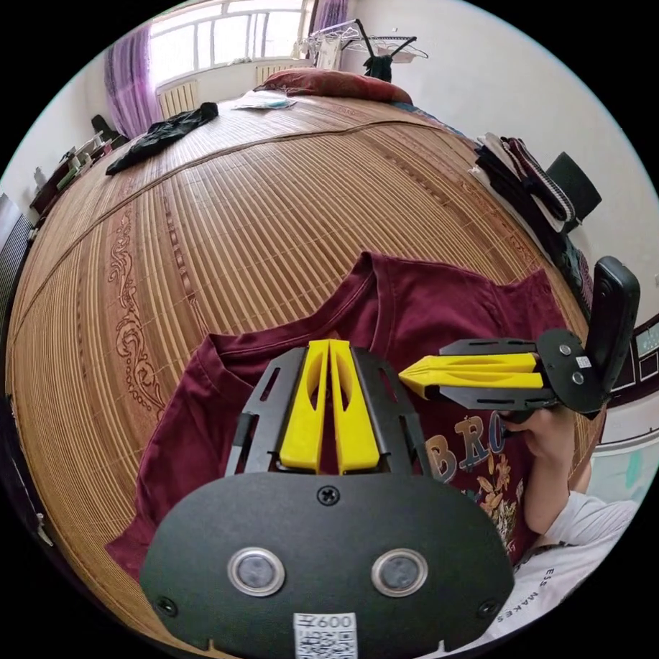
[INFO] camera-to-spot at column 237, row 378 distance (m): 0.175
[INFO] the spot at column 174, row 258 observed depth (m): 0.221
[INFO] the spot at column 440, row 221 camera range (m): 0.320
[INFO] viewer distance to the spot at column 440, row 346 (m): 0.233
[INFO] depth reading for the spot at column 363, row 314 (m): 0.228
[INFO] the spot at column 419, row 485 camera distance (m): 0.045
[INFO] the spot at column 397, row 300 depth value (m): 0.237
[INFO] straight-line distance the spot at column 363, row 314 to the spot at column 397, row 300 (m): 0.048
